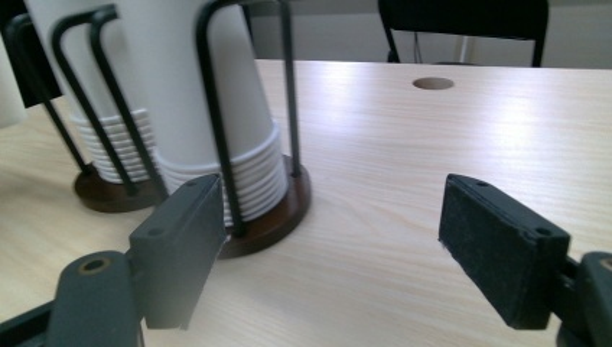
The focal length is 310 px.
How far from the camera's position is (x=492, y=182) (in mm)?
217

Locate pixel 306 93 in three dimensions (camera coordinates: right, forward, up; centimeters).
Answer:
(0.3, 40.2, 10.4)

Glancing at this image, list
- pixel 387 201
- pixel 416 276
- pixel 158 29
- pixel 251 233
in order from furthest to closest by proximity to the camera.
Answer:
1. pixel 387 201
2. pixel 251 233
3. pixel 416 276
4. pixel 158 29

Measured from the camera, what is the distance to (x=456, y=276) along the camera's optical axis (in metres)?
0.16

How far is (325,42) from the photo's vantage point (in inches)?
60.94

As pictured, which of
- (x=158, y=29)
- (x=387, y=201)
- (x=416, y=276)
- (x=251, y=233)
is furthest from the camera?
(x=387, y=201)

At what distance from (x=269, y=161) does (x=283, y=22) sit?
78 millimetres

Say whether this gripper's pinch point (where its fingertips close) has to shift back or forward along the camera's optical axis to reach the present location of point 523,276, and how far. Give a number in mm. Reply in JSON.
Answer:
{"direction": "back", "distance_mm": 44}

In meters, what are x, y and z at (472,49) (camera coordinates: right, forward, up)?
(0.698, 1.290, 0.515)

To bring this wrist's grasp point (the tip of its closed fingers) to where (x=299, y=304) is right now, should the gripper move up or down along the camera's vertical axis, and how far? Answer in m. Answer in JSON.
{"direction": "down", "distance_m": 0.055}

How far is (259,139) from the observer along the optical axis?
6.84 inches

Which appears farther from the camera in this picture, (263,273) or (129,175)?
(129,175)

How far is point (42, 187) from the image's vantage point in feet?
0.88

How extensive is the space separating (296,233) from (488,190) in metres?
0.12

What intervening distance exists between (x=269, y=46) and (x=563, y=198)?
5.521 feet

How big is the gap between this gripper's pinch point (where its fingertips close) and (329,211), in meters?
0.10

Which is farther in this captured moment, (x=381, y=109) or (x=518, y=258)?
(x=381, y=109)

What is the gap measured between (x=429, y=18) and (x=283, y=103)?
671 mm

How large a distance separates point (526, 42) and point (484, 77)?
1083 millimetres

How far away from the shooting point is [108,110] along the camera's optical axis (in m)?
0.21

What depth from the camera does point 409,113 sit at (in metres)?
0.32

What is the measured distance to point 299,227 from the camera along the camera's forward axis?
197 mm

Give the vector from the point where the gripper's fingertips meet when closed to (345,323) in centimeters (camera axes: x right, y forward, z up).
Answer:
(1.0, 3.0, -6.0)

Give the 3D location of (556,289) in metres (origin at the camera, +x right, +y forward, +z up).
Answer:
(0.054, 0.066, -0.025)

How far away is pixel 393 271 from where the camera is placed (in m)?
0.16

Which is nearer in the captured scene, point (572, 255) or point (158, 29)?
point (158, 29)

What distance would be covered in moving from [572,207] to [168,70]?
240 millimetres
